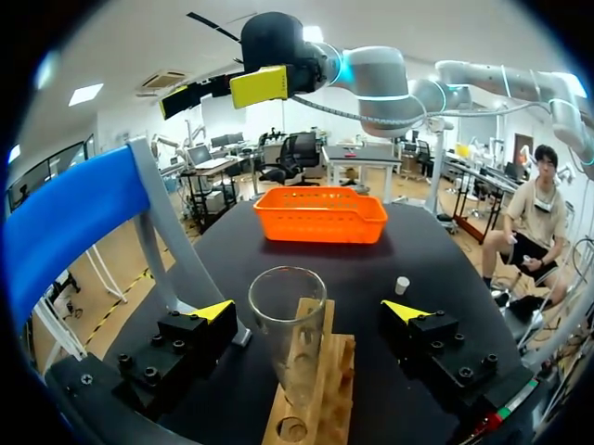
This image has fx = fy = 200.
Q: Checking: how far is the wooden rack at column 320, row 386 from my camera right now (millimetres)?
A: 121 millimetres
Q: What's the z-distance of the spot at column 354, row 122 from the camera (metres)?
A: 4.318 metres
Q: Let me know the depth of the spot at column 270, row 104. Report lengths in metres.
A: 4.362 metres
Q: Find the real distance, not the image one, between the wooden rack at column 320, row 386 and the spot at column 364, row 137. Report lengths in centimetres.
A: 523.5 centimetres
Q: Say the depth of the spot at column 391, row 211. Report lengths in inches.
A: 23.2 inches
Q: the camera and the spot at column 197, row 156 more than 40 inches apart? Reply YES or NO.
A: YES
